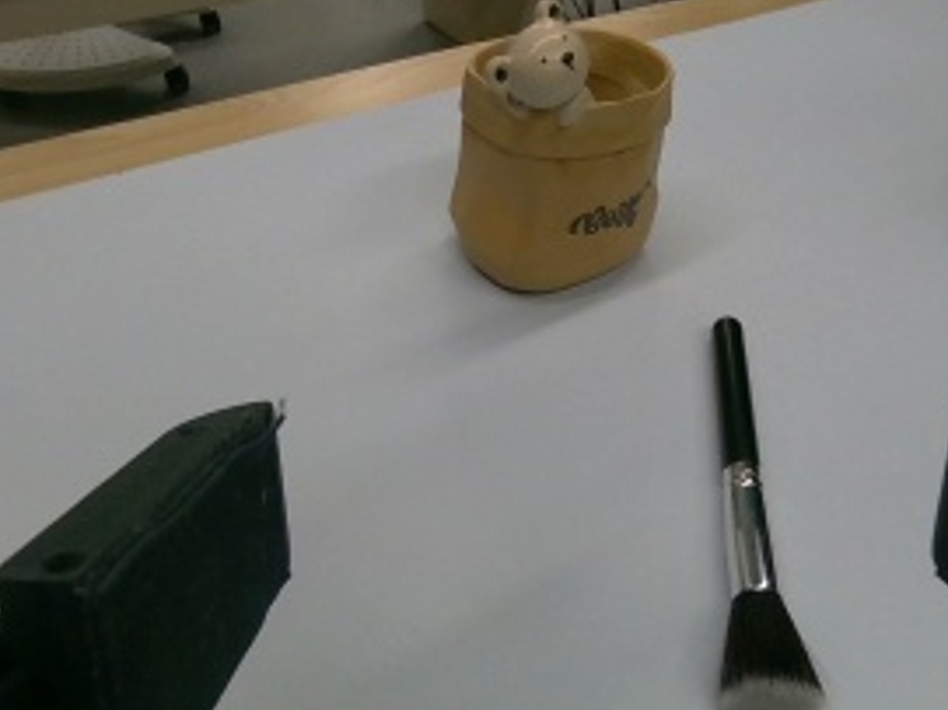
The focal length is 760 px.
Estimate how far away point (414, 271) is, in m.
0.315
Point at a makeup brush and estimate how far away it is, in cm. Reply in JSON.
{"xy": [771, 680], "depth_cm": 18.2}
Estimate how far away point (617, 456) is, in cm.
24.9
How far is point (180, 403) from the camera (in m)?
0.259
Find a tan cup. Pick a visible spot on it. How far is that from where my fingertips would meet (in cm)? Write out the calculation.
Where the fingertips would meet: at (598, 442), depth ≈ 11.4 cm
Tan cup: at (554, 197), depth ≈ 27.3 cm
Ahead = object depth − fingertip depth = 27.3 − 11.4 = 15.9 cm
Right of the fingertips ≈ -0.2 cm
Down from the fingertips ≈ -7.7 cm
Straight-line distance = √(ahead² + right² + down²) = √(15.9² + (-0.2)² + (-7.7)²) = 17.7 cm
